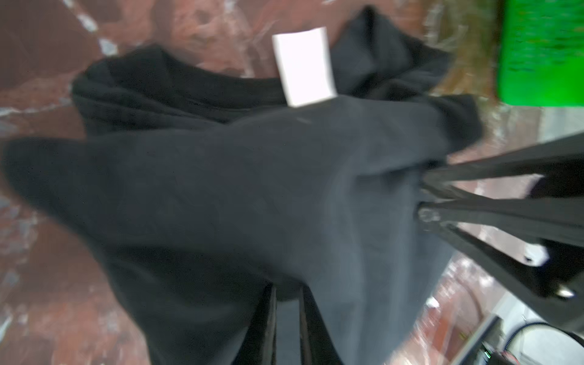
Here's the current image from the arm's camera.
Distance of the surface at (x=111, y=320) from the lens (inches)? Approximately 4.1 in.
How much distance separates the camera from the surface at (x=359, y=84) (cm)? Maybe 14.6 cm.
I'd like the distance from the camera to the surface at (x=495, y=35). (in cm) Estimated at 26.6 cm.
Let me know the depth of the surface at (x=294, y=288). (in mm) About 96 mm.
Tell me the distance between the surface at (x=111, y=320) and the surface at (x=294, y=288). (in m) About 0.095 m.
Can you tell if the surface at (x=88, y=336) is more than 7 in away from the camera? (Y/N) N
